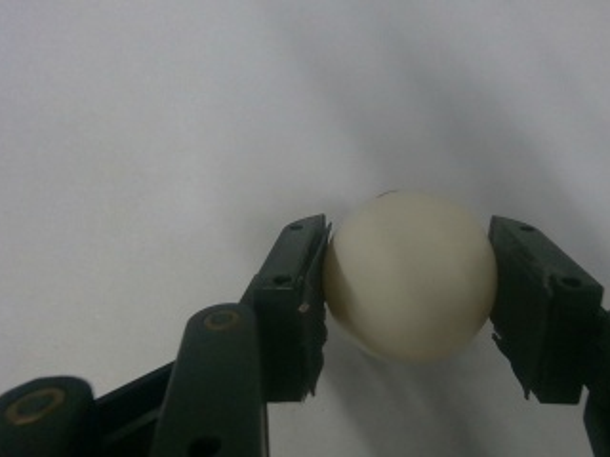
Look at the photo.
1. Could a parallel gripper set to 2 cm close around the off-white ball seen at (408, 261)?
no
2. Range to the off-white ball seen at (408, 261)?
0.070 m
